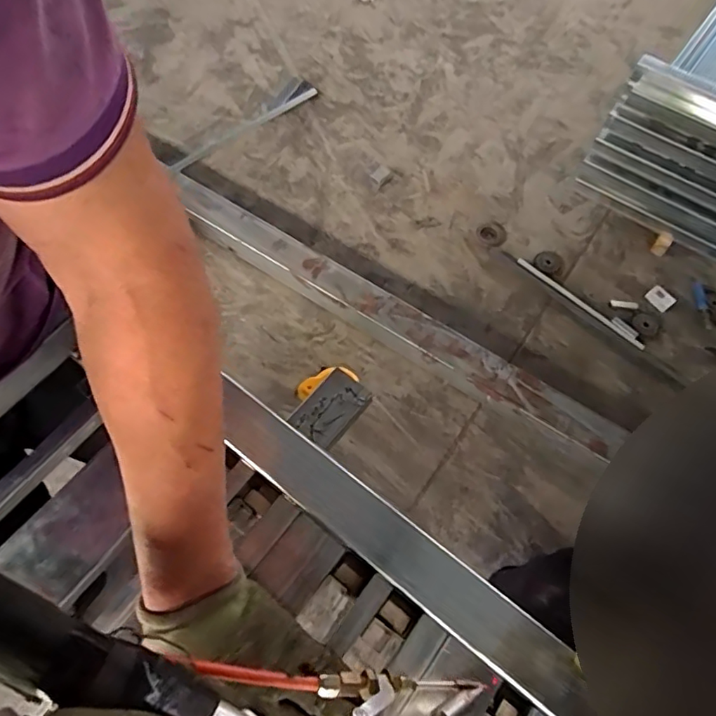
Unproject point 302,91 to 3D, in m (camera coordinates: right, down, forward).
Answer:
(-0.204, -0.975, 1.926)

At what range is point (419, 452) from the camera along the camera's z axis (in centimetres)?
137.8

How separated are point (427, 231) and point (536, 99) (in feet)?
2.445

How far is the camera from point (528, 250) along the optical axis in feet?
5.377

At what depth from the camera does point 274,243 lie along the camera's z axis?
4.988 feet

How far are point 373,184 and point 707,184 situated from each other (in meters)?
0.968

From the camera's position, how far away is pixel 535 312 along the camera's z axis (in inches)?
60.85

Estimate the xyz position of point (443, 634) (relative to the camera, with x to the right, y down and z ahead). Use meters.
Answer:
(0.070, 0.226, 0.430)

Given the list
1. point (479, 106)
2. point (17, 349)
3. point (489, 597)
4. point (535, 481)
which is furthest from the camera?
point (479, 106)

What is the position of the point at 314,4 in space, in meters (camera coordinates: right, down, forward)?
(-0.177, -1.451, 2.160)

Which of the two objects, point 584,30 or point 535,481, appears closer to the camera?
point 535,481

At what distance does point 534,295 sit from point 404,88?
101.4 centimetres

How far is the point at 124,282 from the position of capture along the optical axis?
304 millimetres

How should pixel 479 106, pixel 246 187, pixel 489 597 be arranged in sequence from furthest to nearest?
pixel 479 106 > pixel 246 187 > pixel 489 597

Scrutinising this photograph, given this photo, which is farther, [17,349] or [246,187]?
[246,187]

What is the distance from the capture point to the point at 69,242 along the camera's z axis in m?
0.286

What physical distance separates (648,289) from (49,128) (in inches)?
66.05

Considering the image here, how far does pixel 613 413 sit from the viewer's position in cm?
133.0

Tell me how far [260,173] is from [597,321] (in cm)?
119.4

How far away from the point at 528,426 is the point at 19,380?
3.762 ft

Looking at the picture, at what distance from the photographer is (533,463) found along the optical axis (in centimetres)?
133.7

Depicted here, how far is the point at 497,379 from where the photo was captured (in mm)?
1352

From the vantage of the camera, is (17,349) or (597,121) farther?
(597,121)
